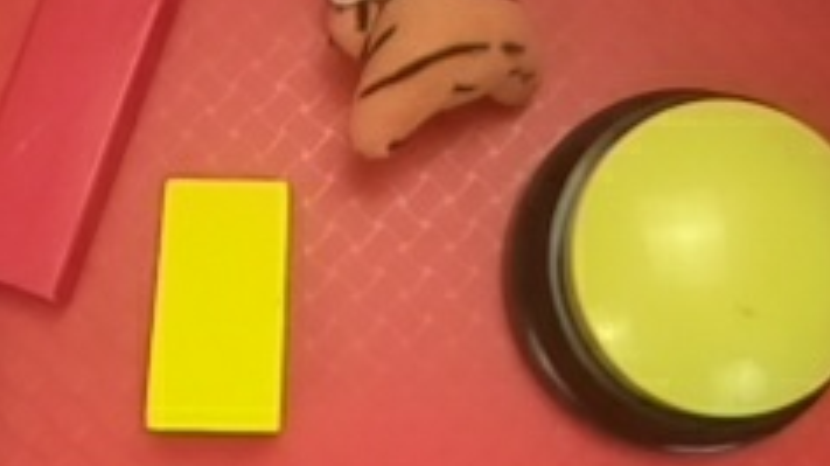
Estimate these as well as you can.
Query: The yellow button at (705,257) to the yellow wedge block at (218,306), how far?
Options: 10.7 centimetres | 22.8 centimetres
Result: 10.7 centimetres
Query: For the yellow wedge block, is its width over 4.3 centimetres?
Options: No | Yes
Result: No
